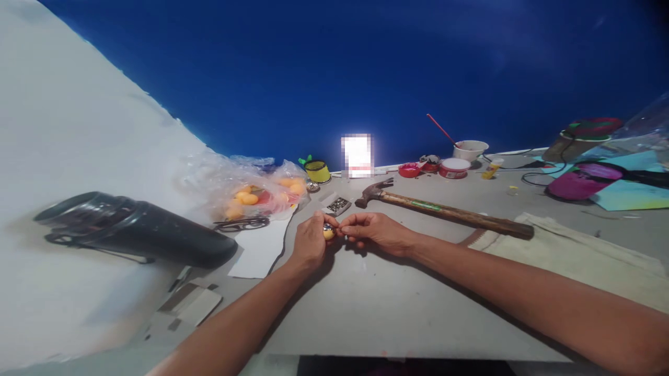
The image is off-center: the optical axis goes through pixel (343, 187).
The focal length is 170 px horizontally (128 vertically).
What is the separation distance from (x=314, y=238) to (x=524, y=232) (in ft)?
1.155

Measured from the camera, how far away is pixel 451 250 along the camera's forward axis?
0.750 feet

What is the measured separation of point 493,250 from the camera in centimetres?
27.7

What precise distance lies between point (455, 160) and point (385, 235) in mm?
353

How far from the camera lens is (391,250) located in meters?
0.265

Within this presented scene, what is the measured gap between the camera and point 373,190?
425mm

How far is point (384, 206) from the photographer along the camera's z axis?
401 millimetres

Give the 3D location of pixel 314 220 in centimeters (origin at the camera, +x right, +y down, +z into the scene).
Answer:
(-5.1, 7.7, 28.7)

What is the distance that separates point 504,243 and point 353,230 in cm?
26.3

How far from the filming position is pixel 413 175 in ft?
1.573

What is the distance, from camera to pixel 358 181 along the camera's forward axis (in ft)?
1.651

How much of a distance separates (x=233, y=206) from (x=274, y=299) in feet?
1.060

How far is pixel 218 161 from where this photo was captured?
0.421 metres

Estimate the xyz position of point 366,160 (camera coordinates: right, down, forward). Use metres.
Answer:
(0.066, -0.105, 0.487)

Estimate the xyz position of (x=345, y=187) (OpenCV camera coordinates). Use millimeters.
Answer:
(6, 4, 484)

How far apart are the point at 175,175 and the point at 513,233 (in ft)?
2.284

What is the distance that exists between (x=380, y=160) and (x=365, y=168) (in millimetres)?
62

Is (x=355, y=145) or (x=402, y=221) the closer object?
(x=402, y=221)

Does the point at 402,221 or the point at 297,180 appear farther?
the point at 297,180

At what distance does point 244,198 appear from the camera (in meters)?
0.481
